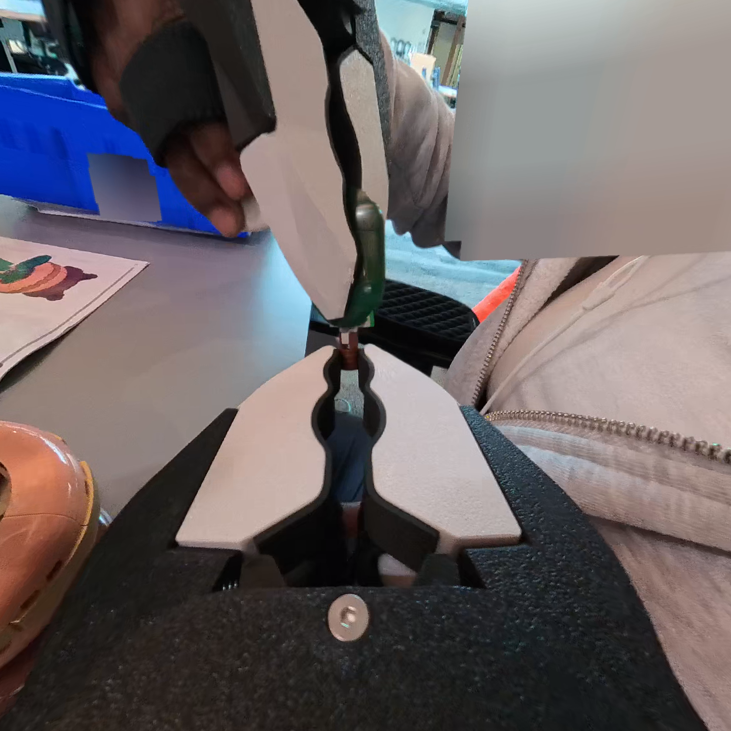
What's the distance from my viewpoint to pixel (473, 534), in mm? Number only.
64
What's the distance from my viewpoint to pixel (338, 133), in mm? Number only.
124
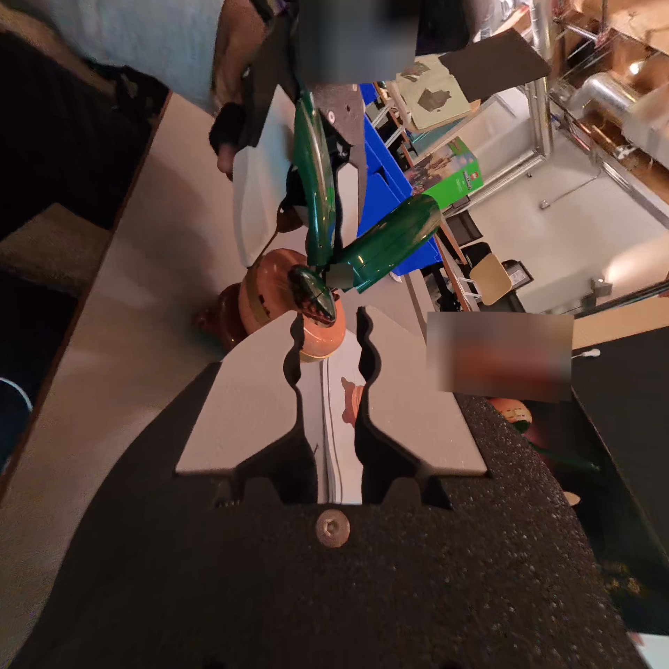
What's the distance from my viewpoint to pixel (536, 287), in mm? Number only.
4438
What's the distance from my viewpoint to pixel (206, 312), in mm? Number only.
191
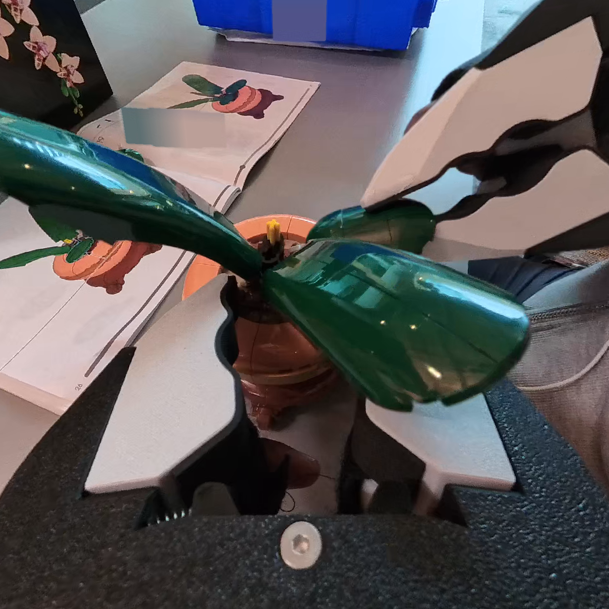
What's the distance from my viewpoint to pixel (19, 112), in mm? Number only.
292
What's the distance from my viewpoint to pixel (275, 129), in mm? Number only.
339
